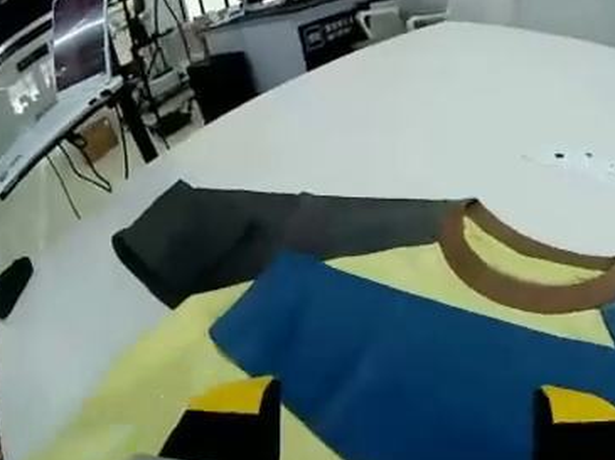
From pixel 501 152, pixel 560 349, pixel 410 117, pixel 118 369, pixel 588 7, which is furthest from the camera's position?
pixel 588 7

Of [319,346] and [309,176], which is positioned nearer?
[319,346]

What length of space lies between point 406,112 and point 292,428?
14.30 inches

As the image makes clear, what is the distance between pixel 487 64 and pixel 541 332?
491mm

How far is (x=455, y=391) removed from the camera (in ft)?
0.500

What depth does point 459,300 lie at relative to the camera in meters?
0.192

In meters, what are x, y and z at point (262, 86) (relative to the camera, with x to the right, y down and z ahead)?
(-0.345, -0.951, 2.260)

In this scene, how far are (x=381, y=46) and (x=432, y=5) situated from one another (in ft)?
4.538

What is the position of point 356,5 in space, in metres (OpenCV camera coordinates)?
(0.226, -1.407, 1.905)

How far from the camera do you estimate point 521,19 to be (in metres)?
0.738

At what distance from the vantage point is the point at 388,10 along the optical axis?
183.0 cm

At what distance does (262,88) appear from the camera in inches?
89.60

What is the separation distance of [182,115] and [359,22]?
1.817m

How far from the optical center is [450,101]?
397mm

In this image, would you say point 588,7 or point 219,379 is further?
point 588,7

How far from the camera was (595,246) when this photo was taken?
0.609 feet

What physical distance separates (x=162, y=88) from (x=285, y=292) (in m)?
4.197

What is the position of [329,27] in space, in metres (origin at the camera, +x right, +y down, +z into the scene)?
(0.069, -1.200, 1.879)

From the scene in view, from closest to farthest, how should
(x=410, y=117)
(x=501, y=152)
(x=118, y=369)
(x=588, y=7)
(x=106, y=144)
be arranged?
(x=118, y=369)
(x=501, y=152)
(x=410, y=117)
(x=588, y=7)
(x=106, y=144)

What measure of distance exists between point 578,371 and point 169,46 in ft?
16.282

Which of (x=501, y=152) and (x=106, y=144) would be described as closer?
(x=501, y=152)

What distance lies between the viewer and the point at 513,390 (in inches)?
5.55

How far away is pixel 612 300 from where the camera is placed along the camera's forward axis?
15.0cm
